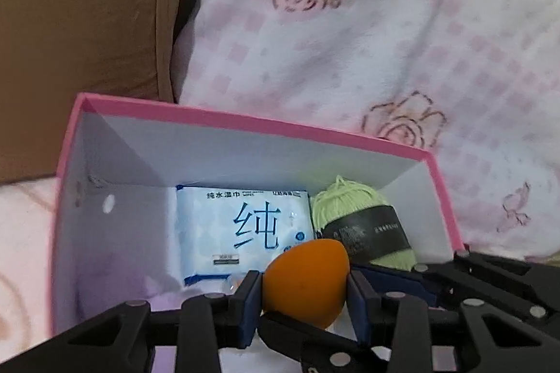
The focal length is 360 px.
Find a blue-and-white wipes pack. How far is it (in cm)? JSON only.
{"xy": [245, 232], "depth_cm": 28.6}
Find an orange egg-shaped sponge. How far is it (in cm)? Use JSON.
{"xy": [306, 280], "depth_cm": 14.1}
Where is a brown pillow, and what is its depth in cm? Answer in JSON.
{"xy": [33, 44], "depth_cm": 16.0}
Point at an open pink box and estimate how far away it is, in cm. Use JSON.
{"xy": [250, 121], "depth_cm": 22.9}
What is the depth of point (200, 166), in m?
0.271
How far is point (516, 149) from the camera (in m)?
0.359
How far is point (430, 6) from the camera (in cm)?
23.2
